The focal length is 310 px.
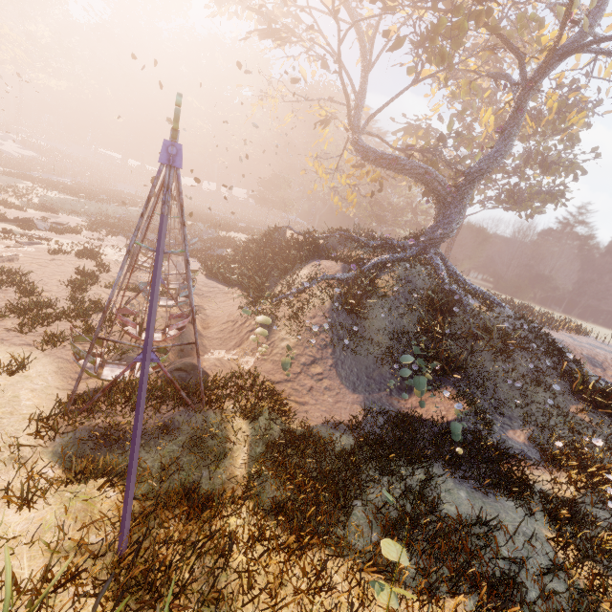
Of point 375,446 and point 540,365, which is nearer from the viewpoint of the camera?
point 375,446

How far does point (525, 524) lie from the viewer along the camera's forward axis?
285 inches

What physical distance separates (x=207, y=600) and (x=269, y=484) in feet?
9.62

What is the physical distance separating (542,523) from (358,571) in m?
5.15

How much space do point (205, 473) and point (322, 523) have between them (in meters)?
2.82

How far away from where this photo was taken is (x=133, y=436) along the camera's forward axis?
496 centimetres

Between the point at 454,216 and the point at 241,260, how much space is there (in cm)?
1372

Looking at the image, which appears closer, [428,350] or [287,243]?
[428,350]

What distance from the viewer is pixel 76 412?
6.56 meters

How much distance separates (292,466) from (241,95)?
8656 centimetres

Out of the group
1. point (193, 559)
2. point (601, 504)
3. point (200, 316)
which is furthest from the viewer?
point (200, 316)

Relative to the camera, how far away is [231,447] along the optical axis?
283 inches

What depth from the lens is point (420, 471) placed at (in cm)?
845

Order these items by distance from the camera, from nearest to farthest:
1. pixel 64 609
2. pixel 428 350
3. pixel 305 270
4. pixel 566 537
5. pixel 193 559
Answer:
pixel 64 609 < pixel 193 559 < pixel 566 537 < pixel 428 350 < pixel 305 270

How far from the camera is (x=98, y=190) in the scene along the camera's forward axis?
40094mm

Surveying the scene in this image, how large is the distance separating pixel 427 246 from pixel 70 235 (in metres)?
23.9

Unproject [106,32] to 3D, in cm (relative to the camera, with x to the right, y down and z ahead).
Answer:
(-3584, -4907, 5500)

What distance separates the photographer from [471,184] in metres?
17.9

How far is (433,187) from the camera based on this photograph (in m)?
19.2

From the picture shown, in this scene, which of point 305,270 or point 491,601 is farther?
point 305,270

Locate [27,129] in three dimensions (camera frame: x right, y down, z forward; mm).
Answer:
(-53546, -33891, 58781)

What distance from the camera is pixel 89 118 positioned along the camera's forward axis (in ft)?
217

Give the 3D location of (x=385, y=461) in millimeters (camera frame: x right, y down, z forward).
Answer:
(2147, 4178, 8227)
